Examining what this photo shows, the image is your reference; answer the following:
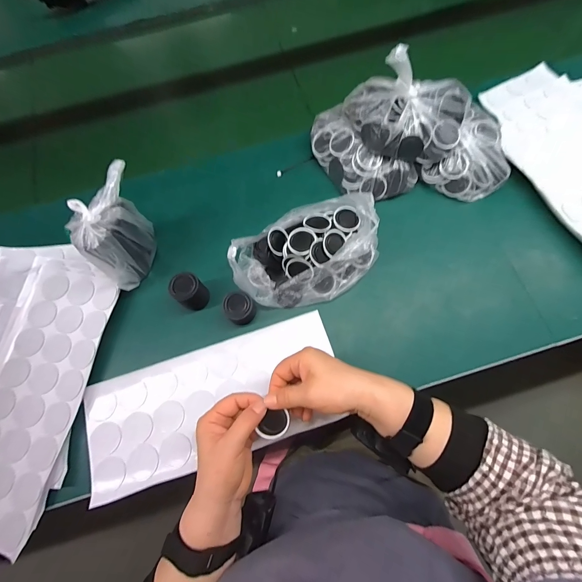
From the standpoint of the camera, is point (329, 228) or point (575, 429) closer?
point (329, 228)

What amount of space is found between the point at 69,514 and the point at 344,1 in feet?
5.125

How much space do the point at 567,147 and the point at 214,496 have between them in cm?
70.2

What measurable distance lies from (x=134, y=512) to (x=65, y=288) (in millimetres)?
934

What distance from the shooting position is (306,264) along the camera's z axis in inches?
16.06

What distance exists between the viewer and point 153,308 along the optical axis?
1.406ft

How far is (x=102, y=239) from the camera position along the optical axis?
14.07 inches

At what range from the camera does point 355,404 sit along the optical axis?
0.298m

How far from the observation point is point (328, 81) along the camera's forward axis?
579 mm

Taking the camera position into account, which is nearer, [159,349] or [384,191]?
[159,349]

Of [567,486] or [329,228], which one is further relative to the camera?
[329,228]

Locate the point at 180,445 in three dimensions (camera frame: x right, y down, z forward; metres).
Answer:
(-0.138, 0.194, 0.382)

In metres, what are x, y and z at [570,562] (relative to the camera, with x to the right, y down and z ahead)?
(0.187, 0.182, 0.204)

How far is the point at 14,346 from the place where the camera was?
1.357 ft

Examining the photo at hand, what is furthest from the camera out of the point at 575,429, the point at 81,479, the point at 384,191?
the point at 575,429

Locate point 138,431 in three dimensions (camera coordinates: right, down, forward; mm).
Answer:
(-195, 180, 389)

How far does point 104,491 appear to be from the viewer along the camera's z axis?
36.3cm

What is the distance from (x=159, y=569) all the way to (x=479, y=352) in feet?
1.442

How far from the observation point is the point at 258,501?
347 mm

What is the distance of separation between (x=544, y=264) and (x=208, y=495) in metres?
0.518

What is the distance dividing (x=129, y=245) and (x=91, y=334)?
0.452 feet

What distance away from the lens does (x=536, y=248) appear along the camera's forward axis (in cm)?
44.0

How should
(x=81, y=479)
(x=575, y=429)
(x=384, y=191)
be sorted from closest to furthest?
(x=81, y=479)
(x=384, y=191)
(x=575, y=429)
